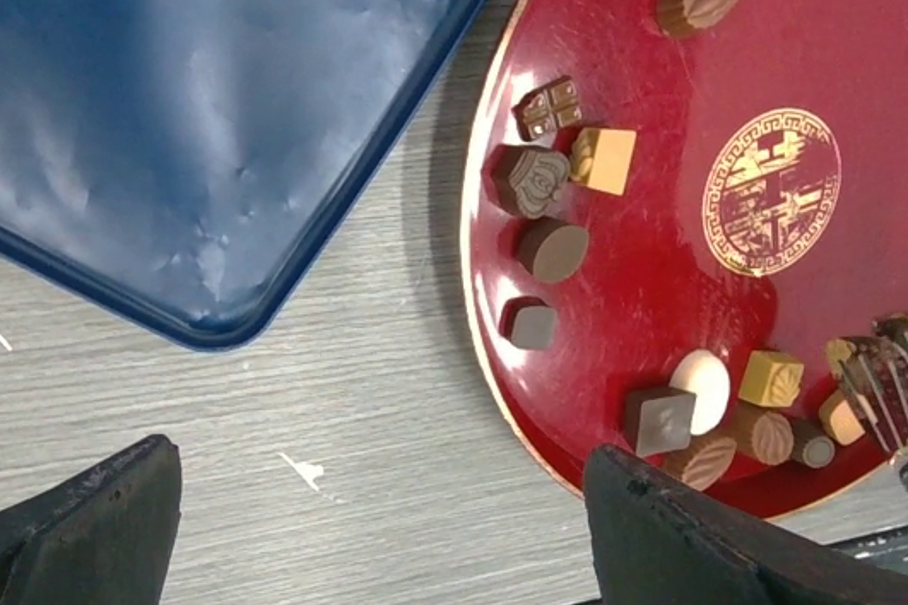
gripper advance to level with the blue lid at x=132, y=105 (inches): 5.2
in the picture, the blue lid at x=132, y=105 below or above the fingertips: above
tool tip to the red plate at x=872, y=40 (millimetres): 295
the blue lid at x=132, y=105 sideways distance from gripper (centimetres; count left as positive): +8.0
